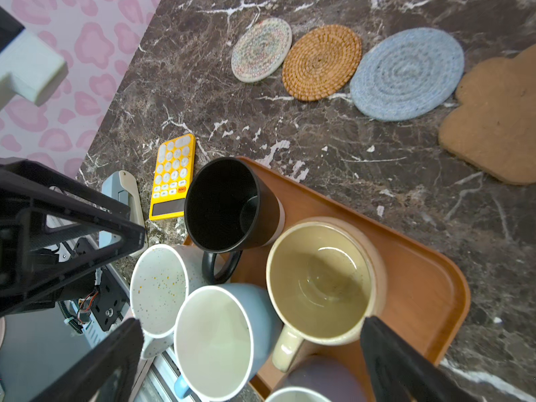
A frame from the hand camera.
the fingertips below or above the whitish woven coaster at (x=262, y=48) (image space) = Below
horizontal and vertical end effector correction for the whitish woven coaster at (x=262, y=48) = 2.4 cm right, 12.8 cm up
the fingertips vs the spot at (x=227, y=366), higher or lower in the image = Higher
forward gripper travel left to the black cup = 20.2 cm
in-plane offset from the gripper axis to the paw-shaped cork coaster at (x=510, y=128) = 24.1 cm right, 5.0 cm up
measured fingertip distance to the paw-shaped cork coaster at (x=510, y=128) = 28.7 cm
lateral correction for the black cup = Left
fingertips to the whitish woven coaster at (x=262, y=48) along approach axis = 36.5 cm
